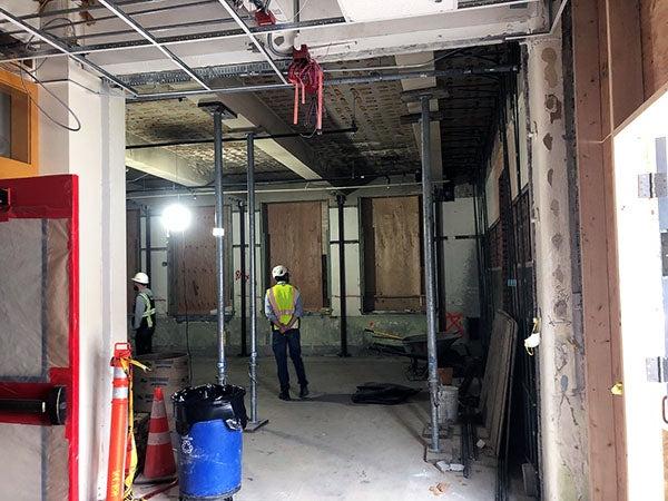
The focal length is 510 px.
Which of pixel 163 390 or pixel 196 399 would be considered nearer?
pixel 196 399

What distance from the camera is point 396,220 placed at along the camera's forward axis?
9094 mm

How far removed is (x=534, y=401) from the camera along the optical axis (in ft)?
10.4

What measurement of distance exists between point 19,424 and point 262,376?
4.66 m

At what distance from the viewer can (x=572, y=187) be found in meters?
2.66

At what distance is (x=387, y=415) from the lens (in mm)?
4973

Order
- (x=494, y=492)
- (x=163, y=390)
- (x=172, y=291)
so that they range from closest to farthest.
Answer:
(x=494, y=492) < (x=163, y=390) < (x=172, y=291)

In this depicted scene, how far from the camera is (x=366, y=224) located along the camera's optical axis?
9164mm

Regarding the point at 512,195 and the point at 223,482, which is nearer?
the point at 223,482

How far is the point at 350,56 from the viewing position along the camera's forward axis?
3.03m

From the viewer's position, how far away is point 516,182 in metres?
4.14

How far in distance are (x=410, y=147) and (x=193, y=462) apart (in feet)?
18.2

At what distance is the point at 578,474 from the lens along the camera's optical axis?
8.63 ft

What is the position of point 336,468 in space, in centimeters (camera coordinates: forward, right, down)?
(369, 2, 158)

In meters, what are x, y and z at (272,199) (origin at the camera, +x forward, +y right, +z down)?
(9.27, -1.13, -0.93)

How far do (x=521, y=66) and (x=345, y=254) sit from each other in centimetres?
623

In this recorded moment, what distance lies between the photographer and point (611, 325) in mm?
2408

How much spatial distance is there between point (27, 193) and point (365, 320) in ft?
22.4

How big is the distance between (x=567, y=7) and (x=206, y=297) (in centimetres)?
800

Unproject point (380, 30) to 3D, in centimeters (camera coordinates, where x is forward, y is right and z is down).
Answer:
(286, 26, -124)

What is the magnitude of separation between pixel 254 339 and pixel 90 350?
177cm

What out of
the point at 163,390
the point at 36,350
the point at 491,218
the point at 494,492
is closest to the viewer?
the point at 36,350

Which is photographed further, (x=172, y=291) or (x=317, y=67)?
(x=172, y=291)
